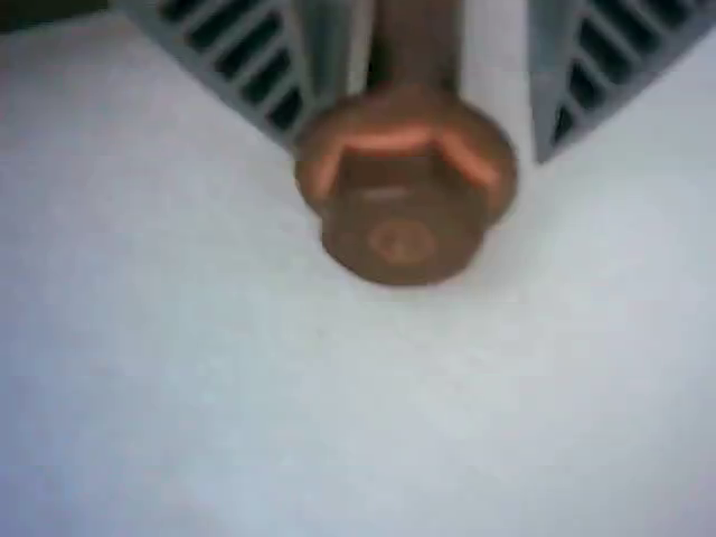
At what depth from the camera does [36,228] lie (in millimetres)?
123

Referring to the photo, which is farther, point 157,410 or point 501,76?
point 157,410

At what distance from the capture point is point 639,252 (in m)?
0.119

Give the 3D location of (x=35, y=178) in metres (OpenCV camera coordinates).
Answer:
(-0.071, -0.019, 0.117)

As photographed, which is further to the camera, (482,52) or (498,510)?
(498,510)

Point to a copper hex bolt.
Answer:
[402, 218]

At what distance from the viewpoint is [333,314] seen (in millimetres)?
129

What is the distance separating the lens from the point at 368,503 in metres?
0.156

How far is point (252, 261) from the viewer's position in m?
0.124

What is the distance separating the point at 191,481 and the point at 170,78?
0.117m

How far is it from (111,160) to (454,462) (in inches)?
4.77

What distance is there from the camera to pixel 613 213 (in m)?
0.115

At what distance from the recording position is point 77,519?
0.166m

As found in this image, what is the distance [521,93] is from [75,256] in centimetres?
11.0

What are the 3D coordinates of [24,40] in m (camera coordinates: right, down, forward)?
(-0.066, -0.045, 0.104)

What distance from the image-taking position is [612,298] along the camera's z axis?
0.407 feet

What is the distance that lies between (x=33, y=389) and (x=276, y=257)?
0.083 meters
